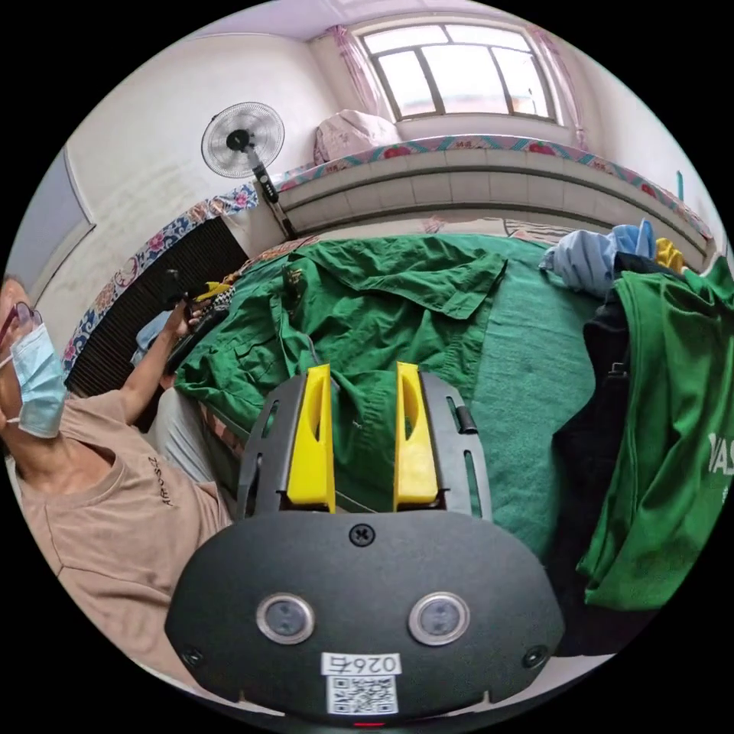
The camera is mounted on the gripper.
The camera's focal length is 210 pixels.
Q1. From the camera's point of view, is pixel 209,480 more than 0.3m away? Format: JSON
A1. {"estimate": true}

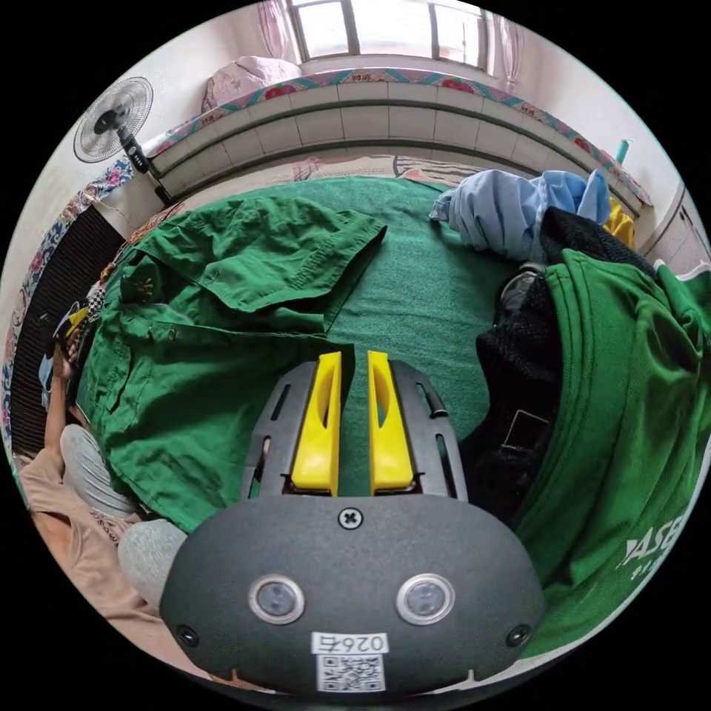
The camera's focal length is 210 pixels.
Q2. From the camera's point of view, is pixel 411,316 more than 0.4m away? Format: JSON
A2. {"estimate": false}

